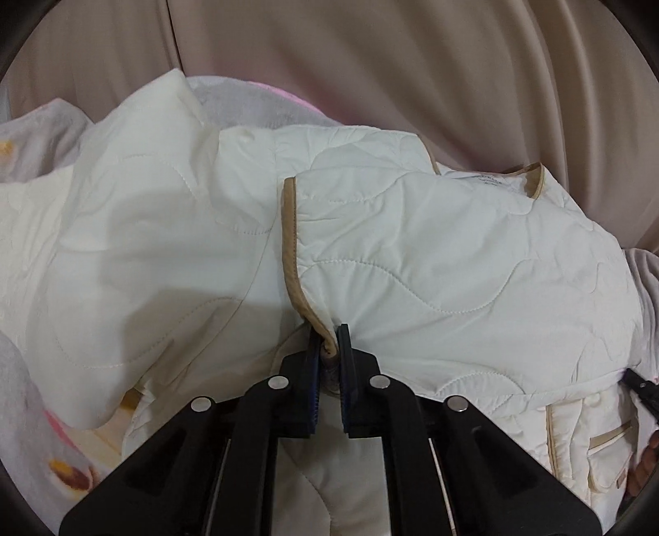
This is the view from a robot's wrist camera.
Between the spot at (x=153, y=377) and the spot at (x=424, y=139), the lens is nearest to the spot at (x=153, y=377).
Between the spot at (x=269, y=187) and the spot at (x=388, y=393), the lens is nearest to the spot at (x=388, y=393).
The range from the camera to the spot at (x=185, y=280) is five inches.
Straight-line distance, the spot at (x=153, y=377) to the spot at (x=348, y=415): four inches.
